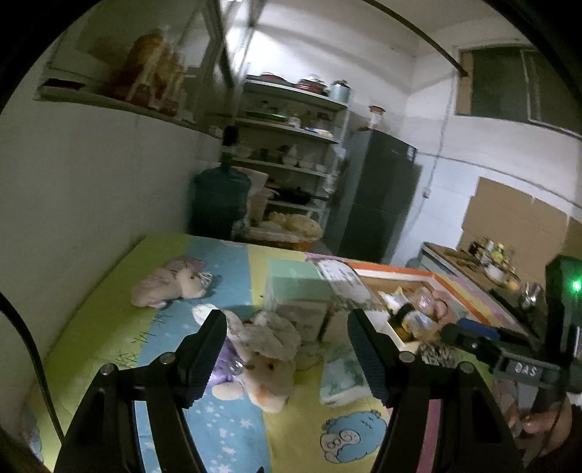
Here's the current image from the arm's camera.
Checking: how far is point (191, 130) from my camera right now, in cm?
66.8
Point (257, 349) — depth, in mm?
169
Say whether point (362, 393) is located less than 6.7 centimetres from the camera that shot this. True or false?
false
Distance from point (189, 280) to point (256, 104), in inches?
86.6
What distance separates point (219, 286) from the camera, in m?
0.329
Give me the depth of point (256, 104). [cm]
184.5
